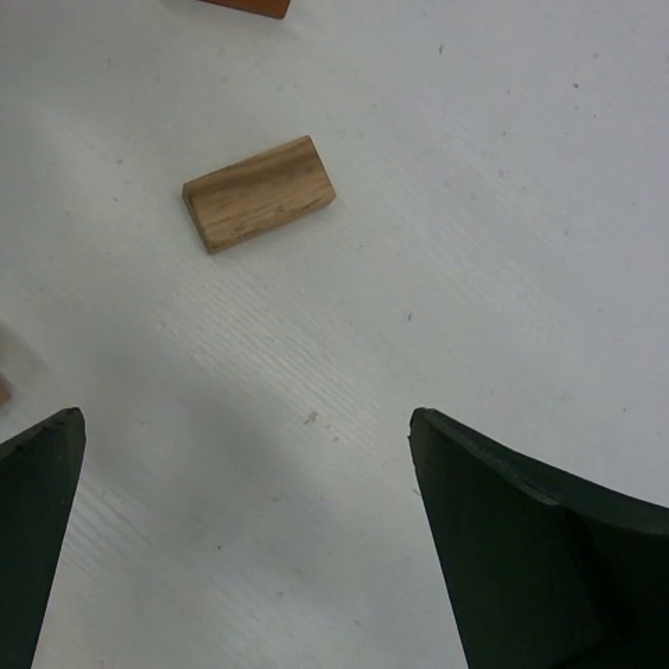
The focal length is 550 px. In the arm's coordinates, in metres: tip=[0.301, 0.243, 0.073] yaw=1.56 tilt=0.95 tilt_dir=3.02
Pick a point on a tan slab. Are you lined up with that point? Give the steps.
Tan slab: at (259, 193)
Going straight down, the gripper lands at: (222, 397)
Gap right in the image ~ 0.014 m
Gap up in the image ~ 0.085 m
Image right, in the arm's axes = (cos(yaw), sin(yaw)) = (cos(1.56), sin(1.56)) = (0.011, 1.000)
Image up, in the arm's axes = (-sin(yaw), cos(yaw)) = (-1.000, 0.011)
Move = gap right * image right + gap up * image up = 0.014 * (0.011, 1.000) + 0.085 * (-1.000, 0.011) = (-0.085, 0.015) m
Goal = tip + move = (0.301, 0.243) + (-0.085, 0.015) = (0.216, 0.258) m
Distance to move = sqrt((-0.085)**2 + 0.015**2) = 0.086 m
Lined up (within 0.02 m)? 0.086 >= 0.02, so no
